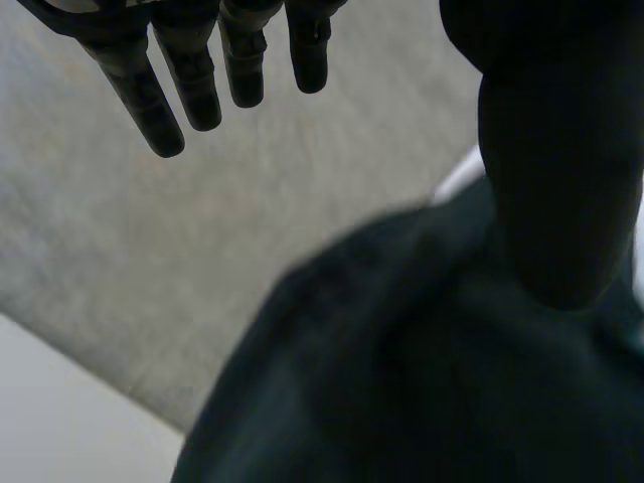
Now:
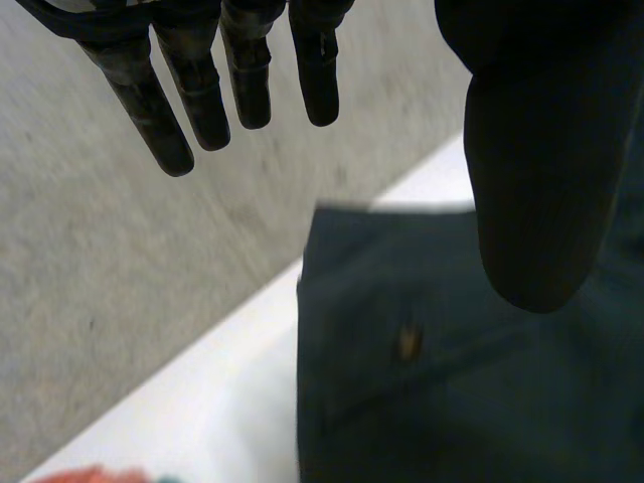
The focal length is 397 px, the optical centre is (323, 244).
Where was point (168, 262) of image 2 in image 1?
[379, 146]
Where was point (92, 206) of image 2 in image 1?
[311, 105]
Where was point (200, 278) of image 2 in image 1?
[408, 157]
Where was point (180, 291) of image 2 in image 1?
[393, 172]
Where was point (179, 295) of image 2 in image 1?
[393, 176]
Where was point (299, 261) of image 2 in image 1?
hidden
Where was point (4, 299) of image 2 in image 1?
[266, 197]
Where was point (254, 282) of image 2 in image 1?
[454, 155]
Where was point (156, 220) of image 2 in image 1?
[363, 109]
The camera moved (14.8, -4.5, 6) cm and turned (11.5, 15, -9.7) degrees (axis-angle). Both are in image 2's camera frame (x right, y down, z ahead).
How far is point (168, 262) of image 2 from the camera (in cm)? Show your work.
In image 1: (379, 146)
Lens distortion: small
Corrected for the turn = (379, 146) rotated by (-11.5, -15, 9.7) degrees = (283, 230)
Disparity in x = 283 - 168 = 115 px
Pixels from centre = 283 - 323 = -40 px
Depth = (focal length * move right - pixels from centre * move ahead) / disparity = (397 * 14.8 - (-40) * 6) / 115 = (5875.6 - (-240)) / 115 = 6115.6 / 115 = 53.2 cm
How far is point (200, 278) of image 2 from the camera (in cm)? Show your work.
In image 1: (408, 157)
Lens distortion: small
Corrected for the turn = (408, 157) rotated by (-11.5, -15, 9.7) degrees = (308, 245)
Disparity in x = 308 - 200 = 108 px
Pixels from centre = 308 - 323 = -15 px
Depth = (focal length * move right - pixels from centre * move ahead) / disparity = (397 * 14.8 - (-15) * 6) / 108 = (5875.6 - (-90)) / 108 = 5965.6 / 108 = 55.2 cm
